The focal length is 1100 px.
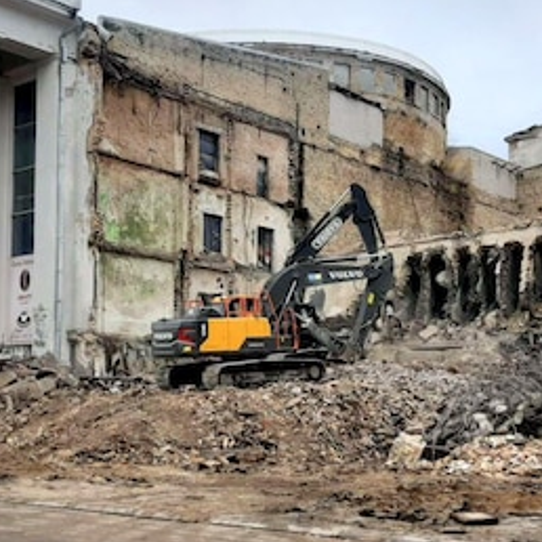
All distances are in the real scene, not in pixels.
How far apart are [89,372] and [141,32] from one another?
11183 mm

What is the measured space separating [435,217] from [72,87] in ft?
69.4

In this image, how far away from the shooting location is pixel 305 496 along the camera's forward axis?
14530 mm

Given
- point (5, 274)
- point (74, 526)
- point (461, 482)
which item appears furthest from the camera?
point (5, 274)

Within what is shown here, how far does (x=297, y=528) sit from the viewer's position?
11833mm

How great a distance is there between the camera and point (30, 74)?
112ft

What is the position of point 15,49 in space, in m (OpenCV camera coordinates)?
(-7.75, -6.72, 32.70)

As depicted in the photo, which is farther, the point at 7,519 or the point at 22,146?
the point at 22,146

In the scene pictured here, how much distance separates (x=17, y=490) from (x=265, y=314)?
32.1 feet

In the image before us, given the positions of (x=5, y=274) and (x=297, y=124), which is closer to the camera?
(x=5, y=274)

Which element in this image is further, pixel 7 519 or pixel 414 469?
pixel 414 469

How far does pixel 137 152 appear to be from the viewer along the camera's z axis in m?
34.3

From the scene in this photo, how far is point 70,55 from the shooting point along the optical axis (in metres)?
33.0

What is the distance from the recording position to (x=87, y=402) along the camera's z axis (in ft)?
77.8

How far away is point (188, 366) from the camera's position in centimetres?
2562

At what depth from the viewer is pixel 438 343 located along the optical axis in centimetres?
3158

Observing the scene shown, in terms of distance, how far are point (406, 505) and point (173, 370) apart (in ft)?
42.9

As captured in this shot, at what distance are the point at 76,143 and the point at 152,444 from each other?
48.2 ft

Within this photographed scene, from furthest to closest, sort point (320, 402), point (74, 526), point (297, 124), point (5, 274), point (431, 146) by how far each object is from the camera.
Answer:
point (431, 146), point (297, 124), point (5, 274), point (320, 402), point (74, 526)

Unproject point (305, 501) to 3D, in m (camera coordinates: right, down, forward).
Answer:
(0.43, 2.87, 14.09)

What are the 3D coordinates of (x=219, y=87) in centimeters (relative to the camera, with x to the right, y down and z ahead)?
(-179, -641, 3778)

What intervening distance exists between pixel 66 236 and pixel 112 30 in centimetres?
696

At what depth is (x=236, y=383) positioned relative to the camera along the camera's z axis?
25041 mm
